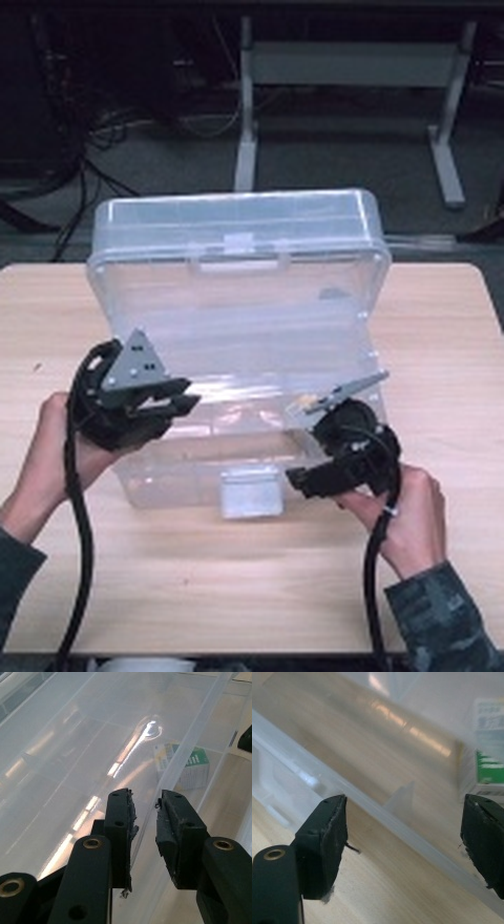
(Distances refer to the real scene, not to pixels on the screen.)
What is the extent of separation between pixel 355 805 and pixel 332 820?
0.118 metres

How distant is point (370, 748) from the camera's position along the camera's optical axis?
0.679 feet

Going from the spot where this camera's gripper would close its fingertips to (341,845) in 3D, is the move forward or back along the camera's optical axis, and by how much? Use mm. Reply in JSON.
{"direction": "back", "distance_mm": 25}

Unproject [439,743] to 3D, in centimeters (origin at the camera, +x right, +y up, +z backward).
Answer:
(5.4, 4.8, -20.0)

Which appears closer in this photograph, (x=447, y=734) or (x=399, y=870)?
(x=399, y=870)

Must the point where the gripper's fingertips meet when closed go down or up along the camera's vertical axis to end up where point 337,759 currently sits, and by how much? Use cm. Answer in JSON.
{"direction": "up", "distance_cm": 4.1}

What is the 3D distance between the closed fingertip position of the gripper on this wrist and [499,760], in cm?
7.4

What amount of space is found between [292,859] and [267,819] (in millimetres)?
154

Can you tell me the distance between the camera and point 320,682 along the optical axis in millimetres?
235

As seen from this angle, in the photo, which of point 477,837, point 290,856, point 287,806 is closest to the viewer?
point 290,856

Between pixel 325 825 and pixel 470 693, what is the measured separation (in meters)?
0.203

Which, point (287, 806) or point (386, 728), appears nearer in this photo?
point (287, 806)

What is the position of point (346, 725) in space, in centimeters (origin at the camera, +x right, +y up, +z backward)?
(-3.0, 6.9, -21.7)

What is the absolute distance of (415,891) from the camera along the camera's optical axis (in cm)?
16.9

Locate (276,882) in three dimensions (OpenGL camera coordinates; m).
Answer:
(-0.025, -0.021, -0.056)

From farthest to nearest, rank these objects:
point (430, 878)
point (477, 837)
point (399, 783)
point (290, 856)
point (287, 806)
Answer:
point (399, 783) → point (430, 878) → point (287, 806) → point (477, 837) → point (290, 856)

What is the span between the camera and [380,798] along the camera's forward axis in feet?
0.633

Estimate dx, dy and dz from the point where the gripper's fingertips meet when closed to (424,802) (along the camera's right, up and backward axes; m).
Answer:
(0.026, 0.002, -0.075)

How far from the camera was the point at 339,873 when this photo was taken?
0.590 feet

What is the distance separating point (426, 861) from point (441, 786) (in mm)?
63

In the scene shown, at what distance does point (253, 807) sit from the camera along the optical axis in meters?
0.205

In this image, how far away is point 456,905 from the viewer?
16.3 cm

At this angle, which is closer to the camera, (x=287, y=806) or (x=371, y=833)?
(x=287, y=806)

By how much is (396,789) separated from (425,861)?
63 mm

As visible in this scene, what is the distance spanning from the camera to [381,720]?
8.42 inches

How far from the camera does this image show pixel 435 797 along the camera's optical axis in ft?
0.614

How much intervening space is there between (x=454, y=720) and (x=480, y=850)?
0.152m
